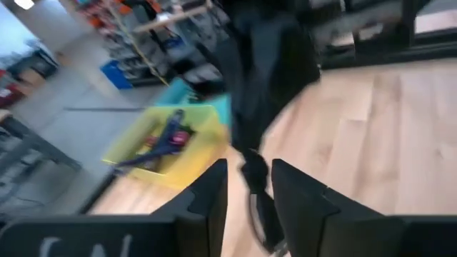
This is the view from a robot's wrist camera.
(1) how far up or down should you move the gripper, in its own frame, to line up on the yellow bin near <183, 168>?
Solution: 15.8cm down
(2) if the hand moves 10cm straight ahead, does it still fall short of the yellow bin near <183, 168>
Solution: yes
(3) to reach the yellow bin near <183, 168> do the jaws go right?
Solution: no
